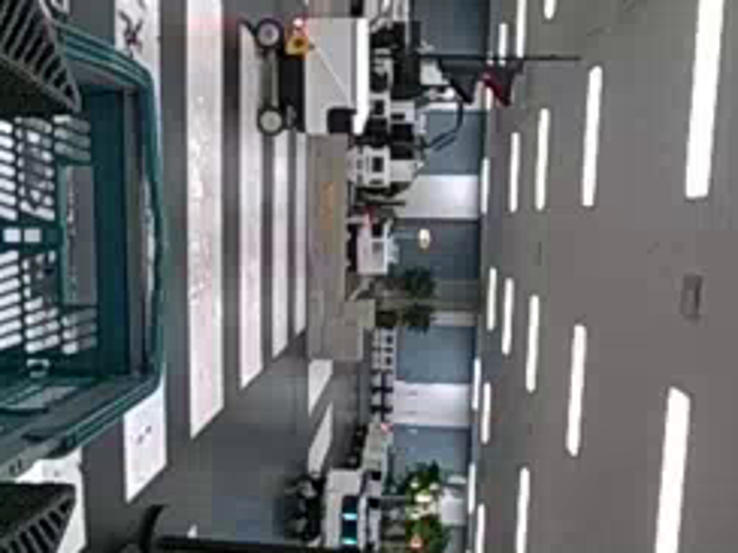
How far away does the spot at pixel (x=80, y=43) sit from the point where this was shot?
approximately 31.1 cm
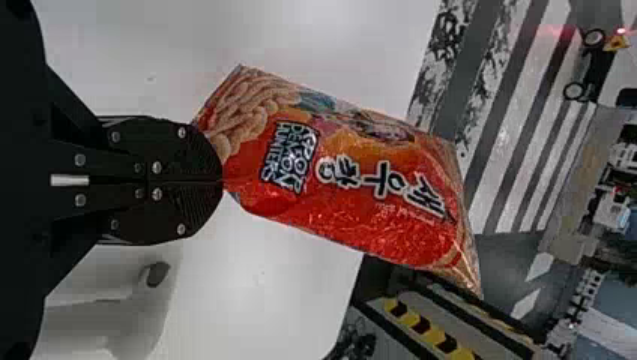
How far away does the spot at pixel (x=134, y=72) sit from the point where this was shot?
approximately 27.1 cm
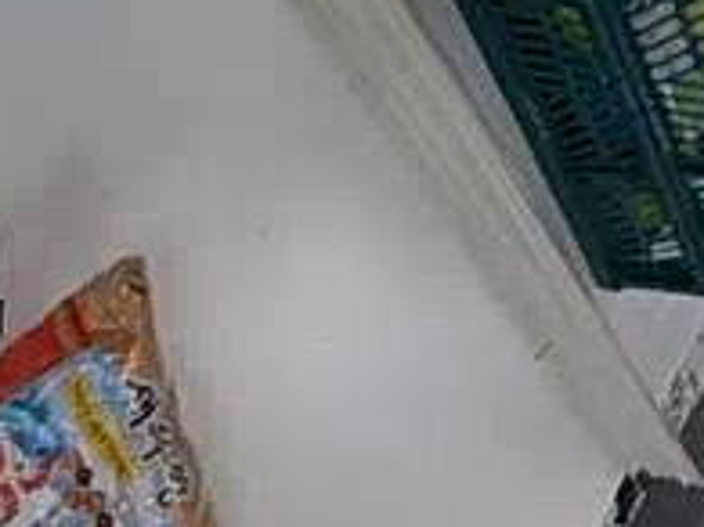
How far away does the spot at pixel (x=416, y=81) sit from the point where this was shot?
approximately 35.6 cm
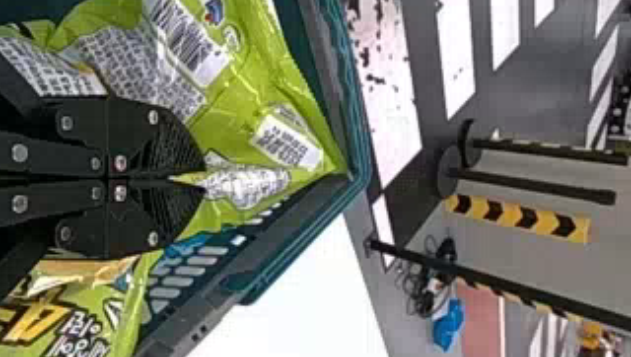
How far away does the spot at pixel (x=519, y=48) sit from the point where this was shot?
approximately 320.7 cm
